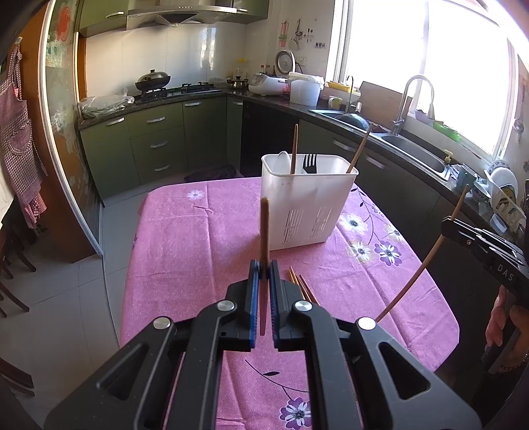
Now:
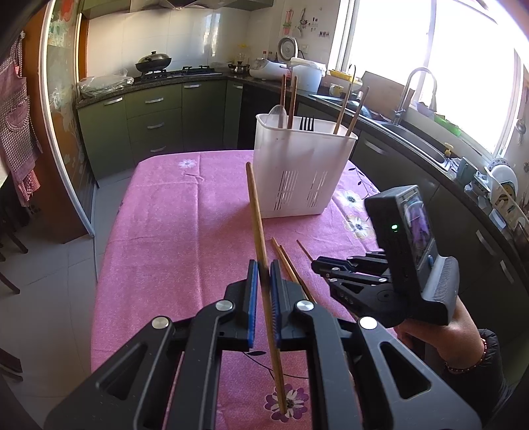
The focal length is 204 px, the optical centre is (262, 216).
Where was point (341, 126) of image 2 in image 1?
[342, 157]
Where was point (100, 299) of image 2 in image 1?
[126, 332]
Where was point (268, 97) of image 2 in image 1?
[268, 114]
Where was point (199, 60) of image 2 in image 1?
[197, 75]
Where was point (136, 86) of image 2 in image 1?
[137, 105]
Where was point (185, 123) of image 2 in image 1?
[188, 141]
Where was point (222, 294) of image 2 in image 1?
hidden
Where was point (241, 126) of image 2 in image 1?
[243, 143]
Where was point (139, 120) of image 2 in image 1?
[142, 140]
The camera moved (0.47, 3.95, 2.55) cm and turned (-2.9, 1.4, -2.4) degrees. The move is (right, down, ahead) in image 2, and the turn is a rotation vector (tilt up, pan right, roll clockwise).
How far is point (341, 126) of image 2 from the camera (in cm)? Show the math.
Same point in image 1: (342, 157)
Lens distortion: too large to triangulate
Depth by eye ≈ 29.2 cm
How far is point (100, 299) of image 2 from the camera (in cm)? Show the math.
Same point in image 1: (126, 332)
Lens distortion: too large to triangulate
Depth by eye ≈ 18.8 cm
